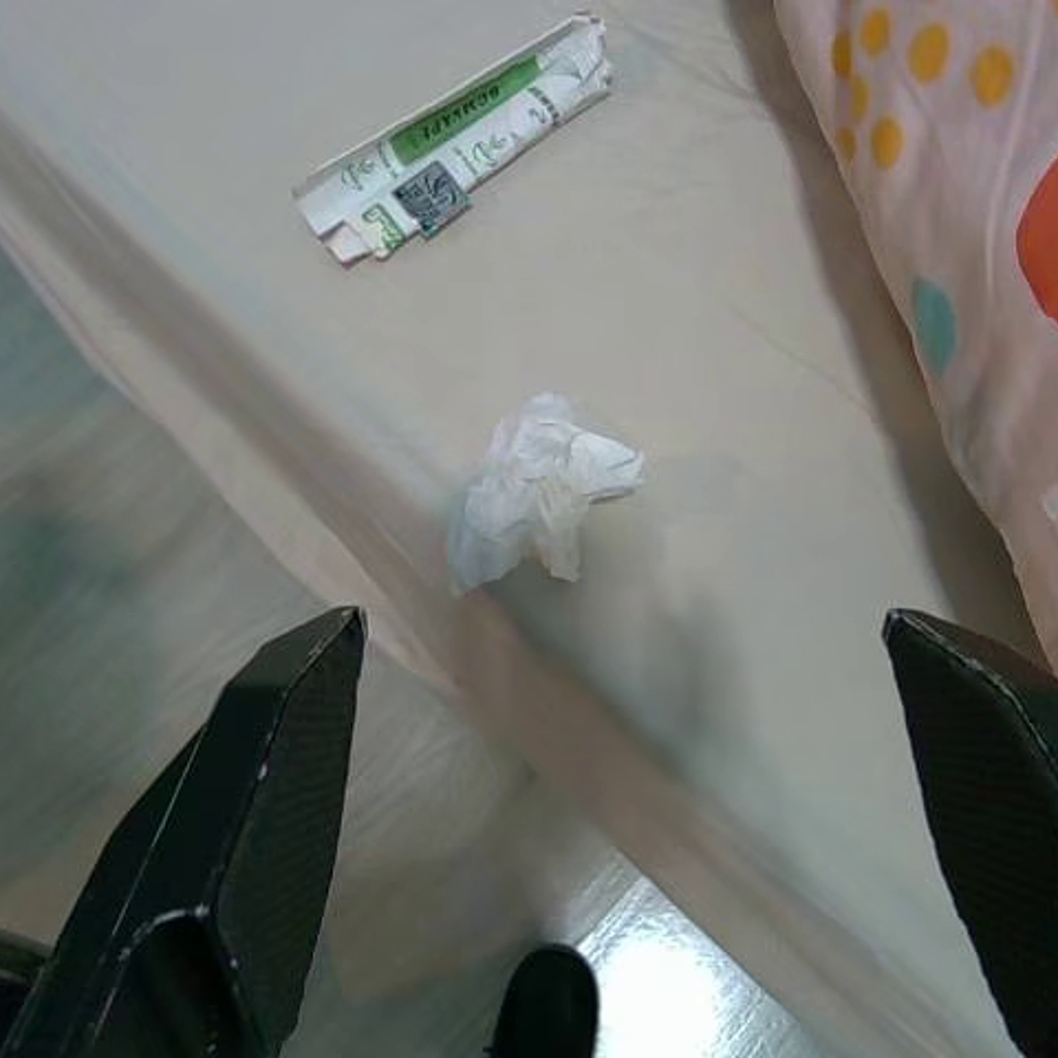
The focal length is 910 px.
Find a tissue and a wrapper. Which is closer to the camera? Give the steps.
Tissue: pixel (538, 490), depth ≈ 30.6 cm
Wrapper: pixel (461, 139), depth ≈ 37.4 cm
Comparison: 30.6 < 37.4
Closer to the camera: tissue
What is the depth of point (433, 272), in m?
0.364
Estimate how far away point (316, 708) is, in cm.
9.1
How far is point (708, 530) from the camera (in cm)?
31.8
